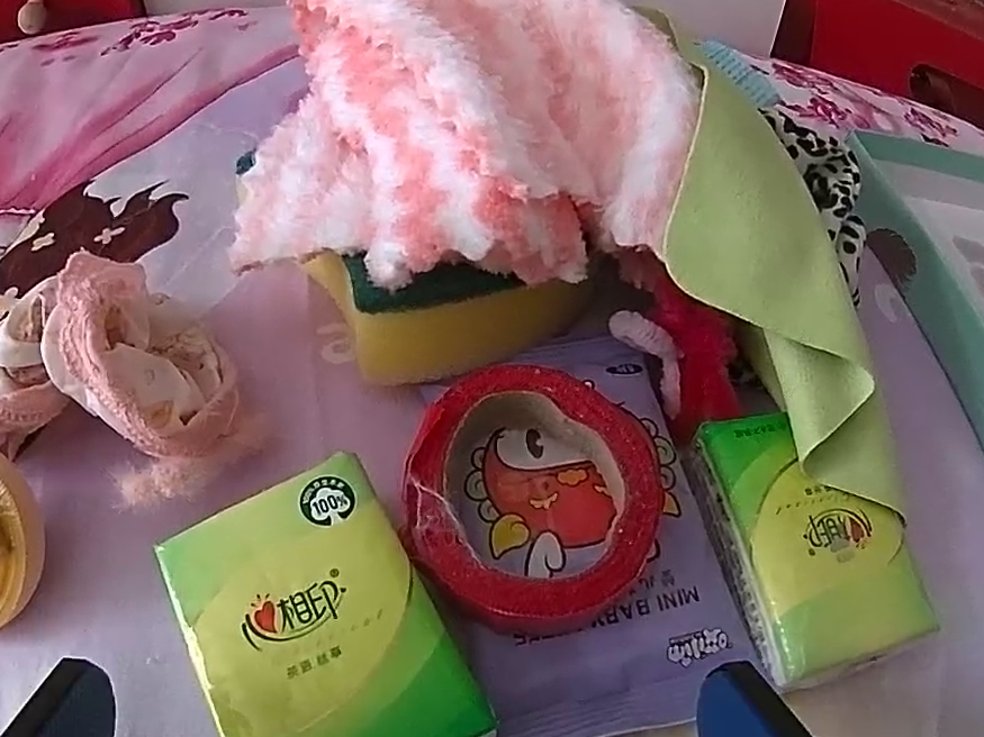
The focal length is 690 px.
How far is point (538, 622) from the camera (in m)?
0.127
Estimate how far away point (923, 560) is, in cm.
14.7
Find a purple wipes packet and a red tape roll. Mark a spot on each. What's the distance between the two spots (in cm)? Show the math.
Purple wipes packet: at (626, 672), depth ≈ 12.9 cm
Red tape roll: at (507, 393), depth ≈ 14.6 cm
Offset across the image ≈ 6.1 cm
Depth offset = 14.6 - 12.9 = 1.7 cm
Straight-line distance = √(offset across the image² + depth offset²) = √(6.1² + 1.7²) = 6.3 cm
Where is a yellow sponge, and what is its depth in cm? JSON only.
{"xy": [458, 317], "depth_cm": 15.4}
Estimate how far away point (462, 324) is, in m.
0.156
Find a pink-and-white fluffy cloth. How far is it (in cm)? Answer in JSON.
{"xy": [489, 109], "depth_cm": 12.9}
